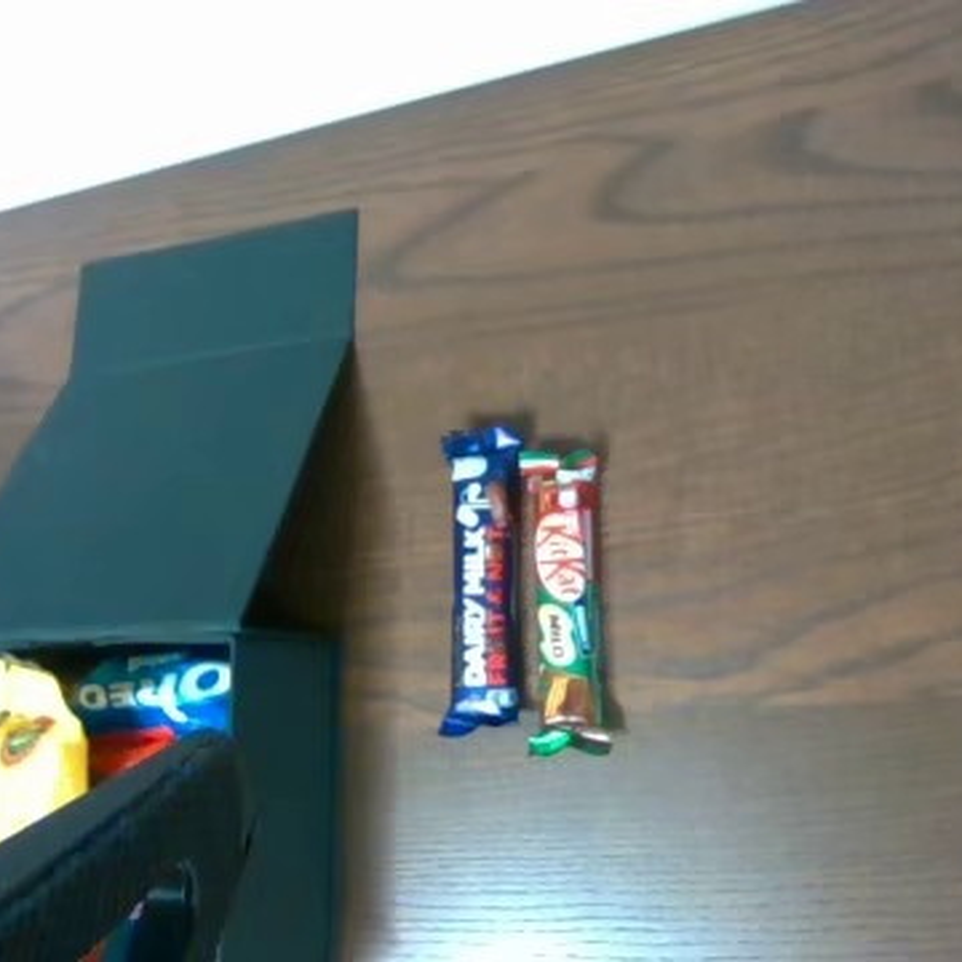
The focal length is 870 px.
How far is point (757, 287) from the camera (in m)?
0.421
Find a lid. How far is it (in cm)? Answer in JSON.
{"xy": [113, 551], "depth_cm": 42.3}
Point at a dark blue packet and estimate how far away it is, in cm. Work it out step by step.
Location: (482, 452)
Edges: (479, 725), (482, 431)
Span in the image = √((482 − 479)² + (725 − 431)²) = 294 px
Actual span ≈ 13.9 cm
Depth = focal length × actual span ÷ span in the image = 870 × 13.9 ÷ 294 = 41.1 cm
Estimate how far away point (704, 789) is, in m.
0.381
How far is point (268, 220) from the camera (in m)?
0.517
